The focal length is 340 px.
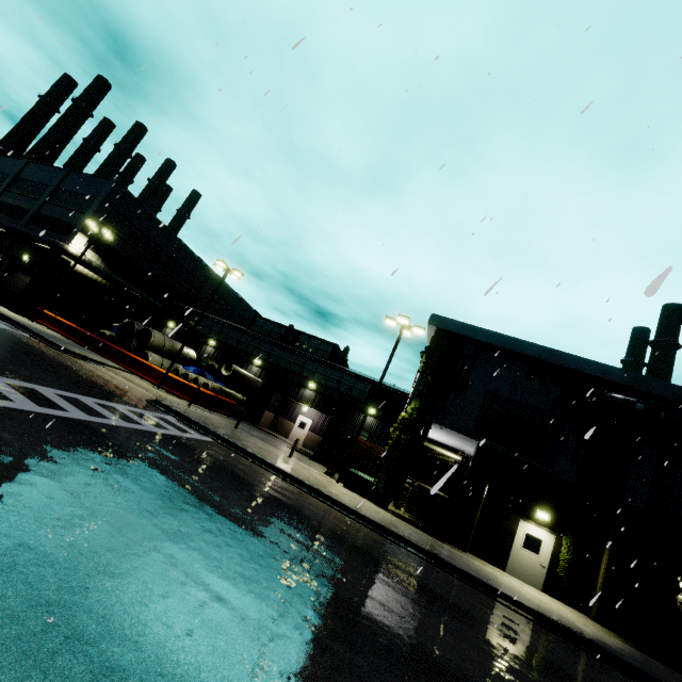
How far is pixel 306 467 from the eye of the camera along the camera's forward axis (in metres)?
18.8

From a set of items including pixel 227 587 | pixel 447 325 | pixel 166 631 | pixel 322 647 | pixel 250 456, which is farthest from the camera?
pixel 447 325

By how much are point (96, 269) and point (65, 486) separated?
34.2m

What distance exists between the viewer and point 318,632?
495cm

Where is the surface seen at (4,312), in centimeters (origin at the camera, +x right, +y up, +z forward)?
(-2431, 204, 2466)

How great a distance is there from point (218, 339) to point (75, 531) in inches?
1262

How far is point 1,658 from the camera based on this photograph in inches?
106

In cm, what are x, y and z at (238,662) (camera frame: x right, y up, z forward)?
(-113, -353, 374)

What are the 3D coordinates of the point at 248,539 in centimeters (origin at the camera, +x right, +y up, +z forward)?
(-188, -405, 695)

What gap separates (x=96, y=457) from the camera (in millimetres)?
7438

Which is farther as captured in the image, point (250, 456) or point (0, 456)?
point (250, 456)

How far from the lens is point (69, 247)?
1197 inches

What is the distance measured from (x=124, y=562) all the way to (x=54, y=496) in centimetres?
180

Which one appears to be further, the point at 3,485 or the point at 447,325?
the point at 447,325

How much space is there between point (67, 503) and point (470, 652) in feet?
25.2

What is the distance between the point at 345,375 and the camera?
30.4 metres

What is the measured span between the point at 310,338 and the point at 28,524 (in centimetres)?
3181

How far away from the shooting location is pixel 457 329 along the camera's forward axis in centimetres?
1880

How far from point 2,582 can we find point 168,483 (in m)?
4.72

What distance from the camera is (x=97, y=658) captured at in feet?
10.0

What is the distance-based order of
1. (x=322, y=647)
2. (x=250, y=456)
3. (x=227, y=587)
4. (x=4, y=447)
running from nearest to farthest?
(x=322, y=647) < (x=227, y=587) < (x=4, y=447) < (x=250, y=456)

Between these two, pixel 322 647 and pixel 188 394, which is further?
pixel 188 394

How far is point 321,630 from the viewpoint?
199 inches
